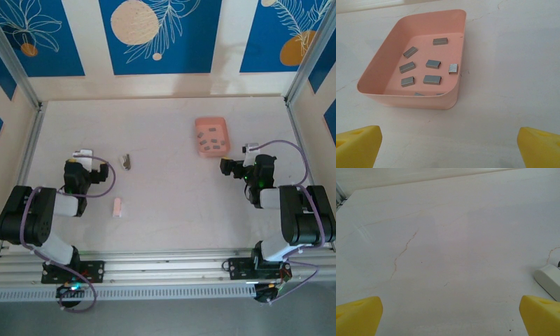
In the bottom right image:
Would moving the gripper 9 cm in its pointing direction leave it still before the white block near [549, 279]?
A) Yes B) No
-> B) No
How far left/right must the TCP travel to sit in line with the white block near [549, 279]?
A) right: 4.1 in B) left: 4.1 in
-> A) right: 4.1 in
